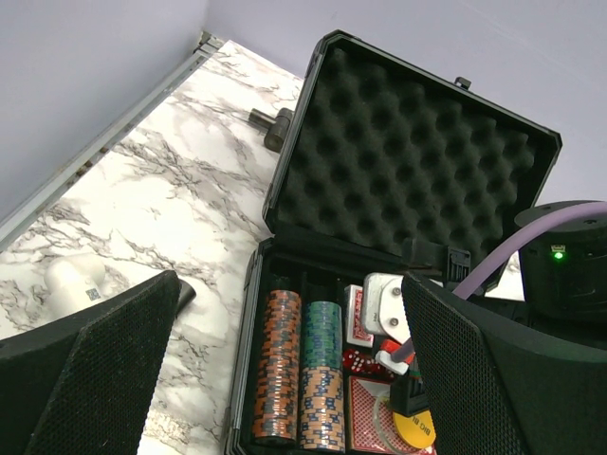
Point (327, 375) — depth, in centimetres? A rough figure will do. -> approximately 34 centimetres
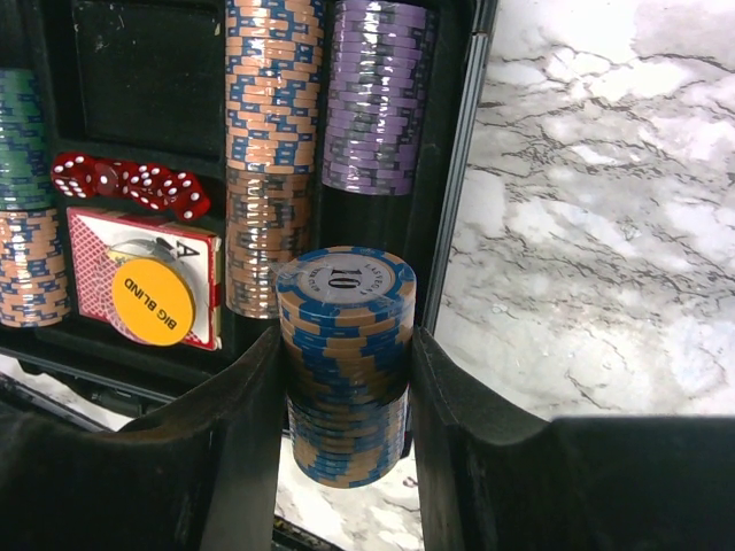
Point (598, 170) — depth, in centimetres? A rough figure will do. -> approximately 20 centimetres
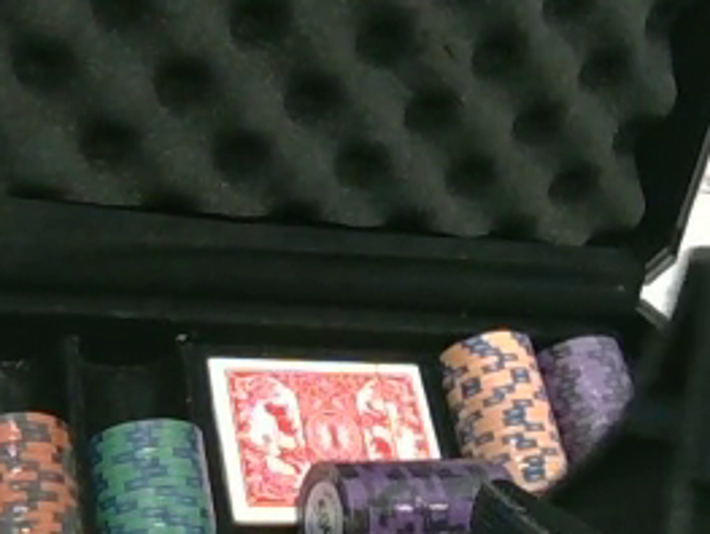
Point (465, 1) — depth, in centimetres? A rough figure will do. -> approximately 42 centimetres
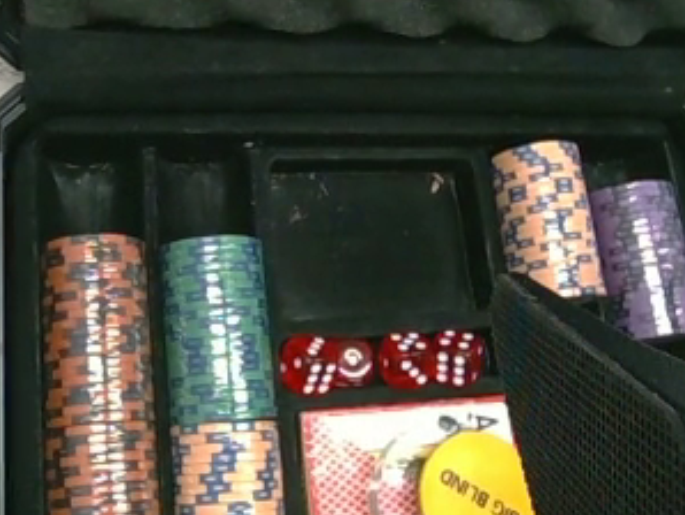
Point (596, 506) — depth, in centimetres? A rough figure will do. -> approximately 11 centimetres
